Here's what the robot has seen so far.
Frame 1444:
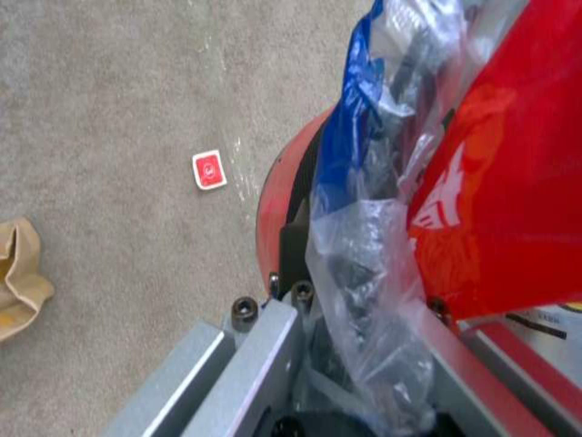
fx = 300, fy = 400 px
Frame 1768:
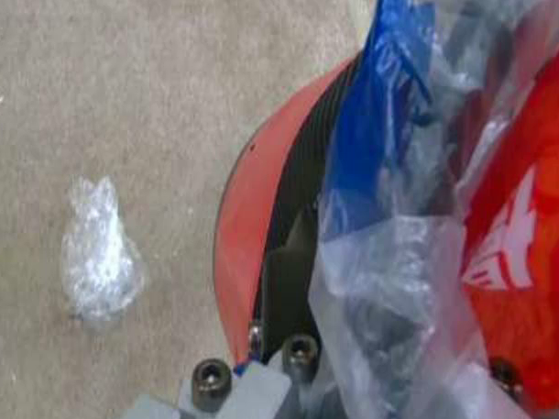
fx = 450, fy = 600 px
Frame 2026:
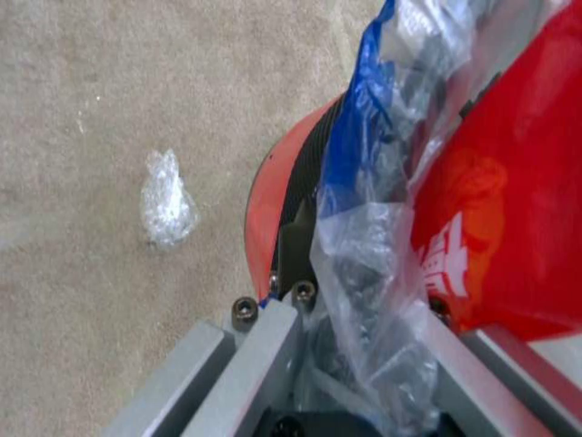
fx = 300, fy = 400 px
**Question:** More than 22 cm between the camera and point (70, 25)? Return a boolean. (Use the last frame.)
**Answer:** True

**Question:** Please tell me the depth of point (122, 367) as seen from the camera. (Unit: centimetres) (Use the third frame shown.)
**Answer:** It's about 39.6 cm away.

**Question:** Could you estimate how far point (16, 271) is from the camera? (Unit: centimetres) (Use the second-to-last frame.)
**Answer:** Looks like 44.3 cm.

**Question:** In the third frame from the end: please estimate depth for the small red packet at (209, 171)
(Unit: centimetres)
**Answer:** Estimated at 50.2 cm.

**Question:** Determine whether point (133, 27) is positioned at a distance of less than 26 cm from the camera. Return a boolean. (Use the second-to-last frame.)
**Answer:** False

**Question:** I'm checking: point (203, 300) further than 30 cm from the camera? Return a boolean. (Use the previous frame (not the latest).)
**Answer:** True

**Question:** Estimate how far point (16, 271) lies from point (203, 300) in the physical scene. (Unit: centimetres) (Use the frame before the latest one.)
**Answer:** Around 19.3 cm, point to point.

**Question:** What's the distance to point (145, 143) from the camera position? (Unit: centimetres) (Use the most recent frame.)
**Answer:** Point (145, 143) sits about 48.5 cm away.

